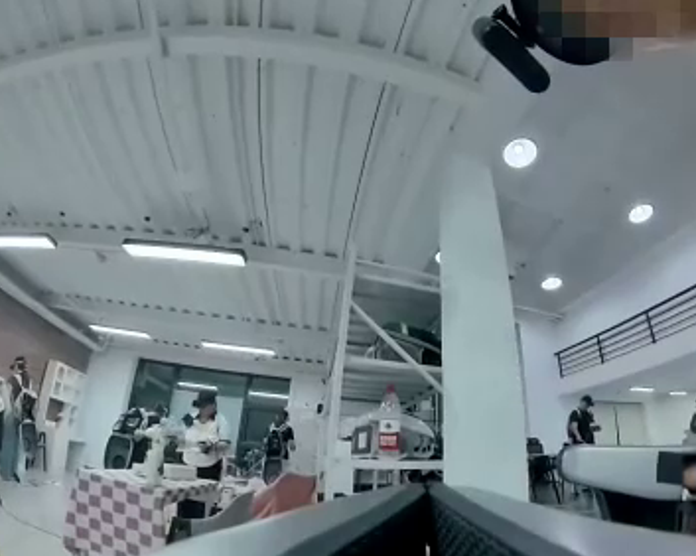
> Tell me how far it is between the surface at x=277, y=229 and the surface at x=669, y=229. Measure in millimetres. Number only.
7636
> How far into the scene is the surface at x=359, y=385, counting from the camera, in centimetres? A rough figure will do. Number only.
166
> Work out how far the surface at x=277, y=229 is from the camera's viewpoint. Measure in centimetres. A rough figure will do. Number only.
292
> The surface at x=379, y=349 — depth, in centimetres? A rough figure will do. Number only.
144
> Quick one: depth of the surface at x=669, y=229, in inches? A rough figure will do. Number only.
167
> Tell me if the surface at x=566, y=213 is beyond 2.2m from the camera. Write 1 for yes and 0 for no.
1
